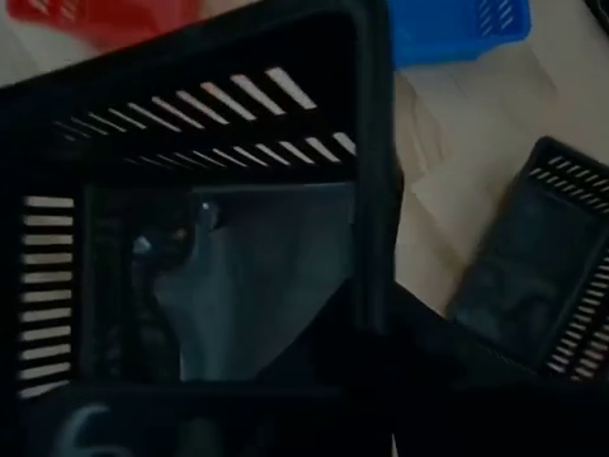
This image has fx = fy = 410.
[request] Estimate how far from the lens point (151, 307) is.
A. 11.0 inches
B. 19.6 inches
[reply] A.
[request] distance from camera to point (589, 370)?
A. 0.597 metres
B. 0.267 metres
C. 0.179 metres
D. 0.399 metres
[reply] B.
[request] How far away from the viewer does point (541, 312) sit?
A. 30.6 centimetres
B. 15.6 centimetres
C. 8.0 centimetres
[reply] A.
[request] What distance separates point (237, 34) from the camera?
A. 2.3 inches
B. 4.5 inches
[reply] B.
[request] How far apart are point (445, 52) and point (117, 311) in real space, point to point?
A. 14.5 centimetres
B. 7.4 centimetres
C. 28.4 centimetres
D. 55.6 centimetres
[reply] C.
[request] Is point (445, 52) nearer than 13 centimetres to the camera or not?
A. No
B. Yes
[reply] A.
